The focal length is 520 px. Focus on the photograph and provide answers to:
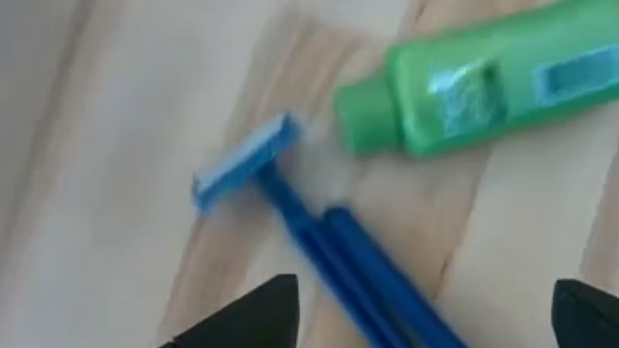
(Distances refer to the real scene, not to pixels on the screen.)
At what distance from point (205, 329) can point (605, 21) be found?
0.482ft

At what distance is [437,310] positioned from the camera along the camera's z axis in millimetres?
173

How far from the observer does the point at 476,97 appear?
6.00 inches

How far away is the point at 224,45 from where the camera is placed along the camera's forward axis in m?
0.181

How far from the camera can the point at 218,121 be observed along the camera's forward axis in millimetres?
179

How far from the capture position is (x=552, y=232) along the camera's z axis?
0.174 meters

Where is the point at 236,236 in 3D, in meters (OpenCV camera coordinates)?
(-0.024, 0.021, 0.176)

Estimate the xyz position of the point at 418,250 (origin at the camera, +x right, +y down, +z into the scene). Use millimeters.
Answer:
(37, 26, 175)

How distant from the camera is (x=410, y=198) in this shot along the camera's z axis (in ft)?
0.577

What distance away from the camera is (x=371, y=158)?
17.7 cm

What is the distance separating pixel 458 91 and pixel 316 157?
0.171ft

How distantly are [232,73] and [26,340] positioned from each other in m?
0.108

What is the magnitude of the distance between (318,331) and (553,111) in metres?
0.105

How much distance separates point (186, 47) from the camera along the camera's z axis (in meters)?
0.181

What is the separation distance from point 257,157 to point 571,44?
0.102m

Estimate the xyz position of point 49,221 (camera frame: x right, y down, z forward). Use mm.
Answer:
(-82, 16, 178)

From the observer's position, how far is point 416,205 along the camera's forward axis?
0.176 metres

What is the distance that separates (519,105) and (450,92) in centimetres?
2.2
